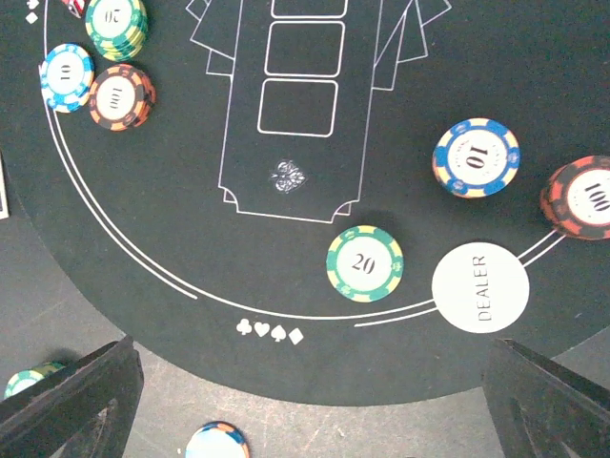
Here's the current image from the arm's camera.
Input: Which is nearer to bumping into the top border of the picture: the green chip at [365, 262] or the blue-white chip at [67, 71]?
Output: the blue-white chip
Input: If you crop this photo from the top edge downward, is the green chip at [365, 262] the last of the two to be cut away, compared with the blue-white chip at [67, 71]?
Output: yes
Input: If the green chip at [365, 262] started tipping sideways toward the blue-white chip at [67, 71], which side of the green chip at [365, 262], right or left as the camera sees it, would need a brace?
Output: left
